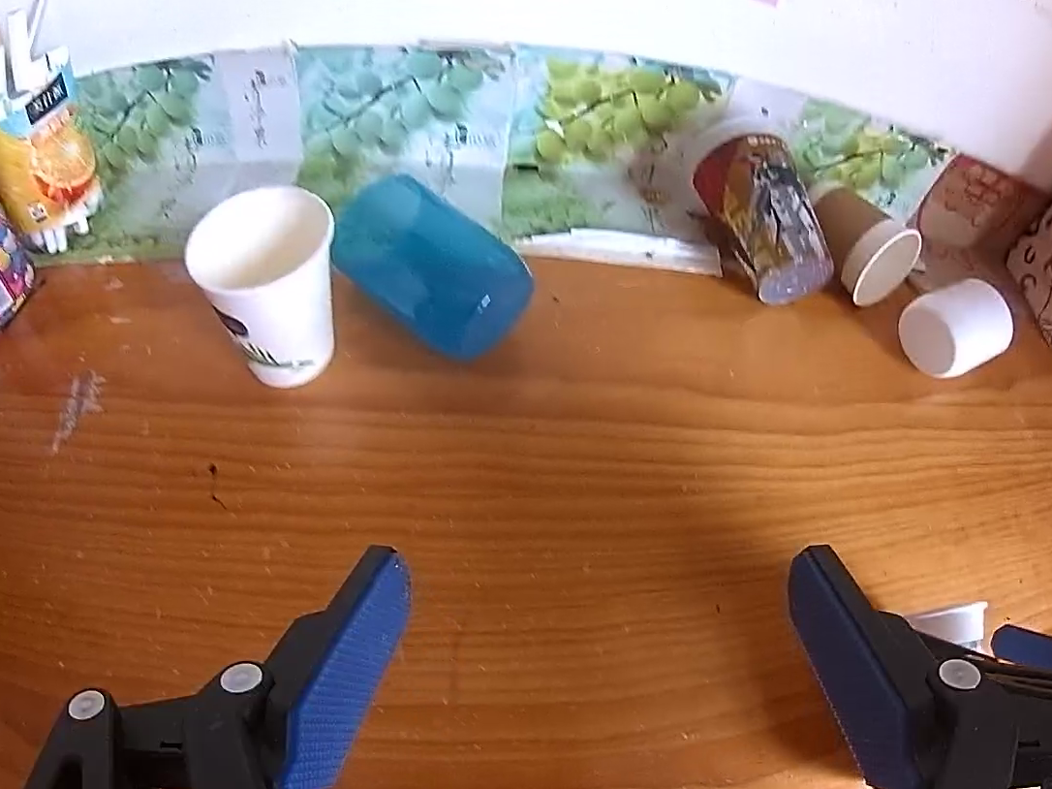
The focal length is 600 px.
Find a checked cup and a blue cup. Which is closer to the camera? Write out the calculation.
Checked cup: at (956, 618), depth: about 20.6 cm
Blue cup: at (433, 294), depth: about 27.9 cm
Depths: 20.6 < 27.9
Closer to the camera: checked cup
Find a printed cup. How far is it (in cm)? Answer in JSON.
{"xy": [762, 221], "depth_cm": 35.4}
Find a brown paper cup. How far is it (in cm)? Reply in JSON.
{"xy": [869, 245], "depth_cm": 36.6}
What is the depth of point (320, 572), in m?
0.234
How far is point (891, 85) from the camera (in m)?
0.368
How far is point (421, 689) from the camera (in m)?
0.217
